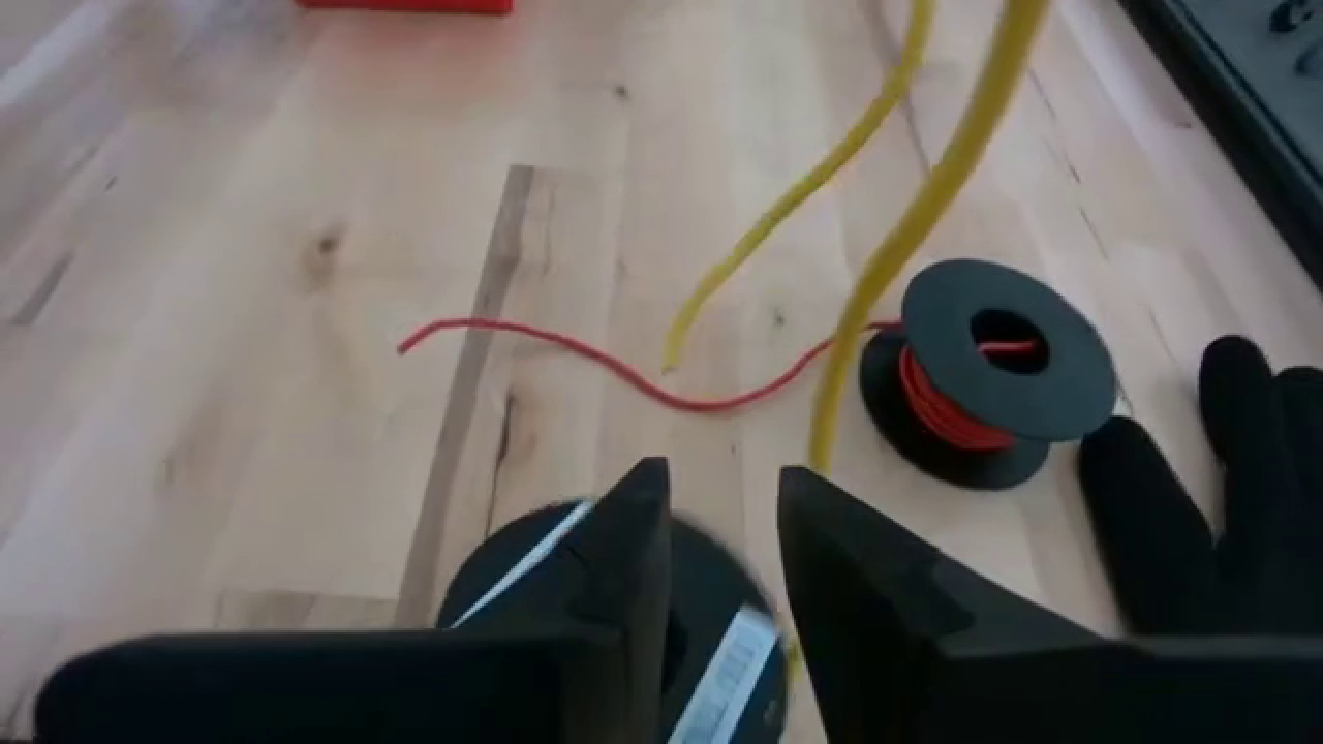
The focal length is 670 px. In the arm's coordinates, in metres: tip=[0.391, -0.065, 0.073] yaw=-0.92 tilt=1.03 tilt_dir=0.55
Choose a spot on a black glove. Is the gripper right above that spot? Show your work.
Black glove: at (1257, 497)
Going straight down, the gripper lands at: (655, 632)
Offset right in the picture ≈ 0.189 m
Offset up in the picture ≈ 0.048 m
Picture right, in the arm's axes = (cos(yaw), sin(yaw)) = (cos(-0.92), sin(-0.92)) = (0.606, -0.796)
Picture up, in the arm's axes = (-sin(yaw), cos(yaw)) = (0.796, 0.606)
Move = offset right × picture right + offset up × picture up = 0.189 × (0.606, -0.796) + 0.048 × (0.796, 0.606) = (0.153, -0.121) m
Goal = tip + move = (0.391, -0.065) + (0.153, -0.121) = (0.544, -0.186) m
Distance to move = √(0.153² + (-0.121)²) = 0.195 m
Lined up (within 0.02 m)? 0.195 ≥ 0.02, so no
